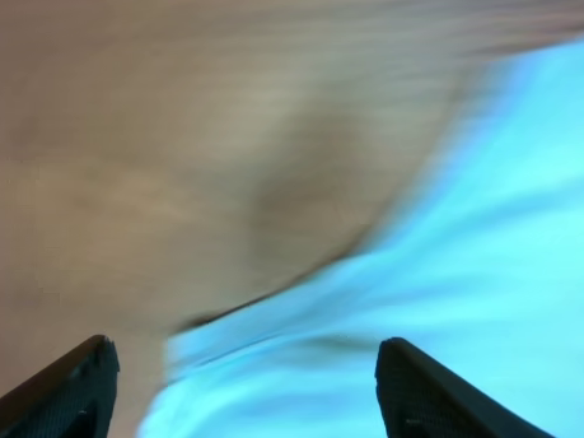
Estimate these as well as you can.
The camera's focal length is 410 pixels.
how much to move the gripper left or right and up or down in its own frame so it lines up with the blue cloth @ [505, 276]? 0.113 m right / 0.031 m down
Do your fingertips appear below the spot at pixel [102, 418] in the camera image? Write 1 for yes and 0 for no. 0
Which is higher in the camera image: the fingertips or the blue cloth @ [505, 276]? the blue cloth @ [505, 276]
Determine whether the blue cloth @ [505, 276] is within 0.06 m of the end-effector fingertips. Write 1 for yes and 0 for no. 0
